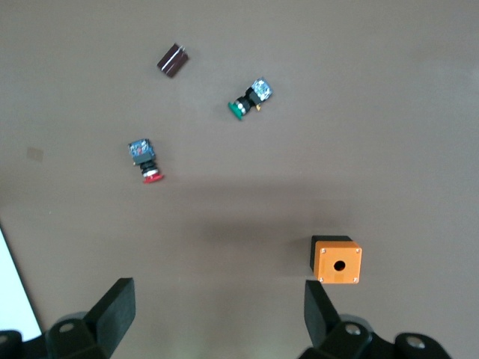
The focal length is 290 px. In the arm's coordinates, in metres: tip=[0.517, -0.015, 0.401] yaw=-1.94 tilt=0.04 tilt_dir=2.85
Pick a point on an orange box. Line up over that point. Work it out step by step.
Orange box: at (334, 262)
Spot straight below the gripper: (233, 180)
Gap right in the picture ≈ 0.186 m
Gap up in the picture ≈ -0.146 m
Picture right, in the arm's axes = (cos(yaw), sin(yaw)) = (cos(-1.94), sin(-1.94)) = (-0.361, -0.933)
Picture up, in the arm's axes = (-sin(yaw), cos(yaw)) = (0.933, -0.361)
Move = gap right × picture right + gap up × picture up = 0.186 × (-0.361, -0.933) + (-0.146) × (0.933, -0.361) = (-0.203, -0.121) m
Goal = tip + move = (0.517, -0.015) + (-0.203, -0.121) = (0.314, -0.136) m
Distance to move = √((-0.203)² + (-0.121)²) = 0.236 m
Lined up before the move (within 0.02 m)? 0.236 ≥ 0.02, so no
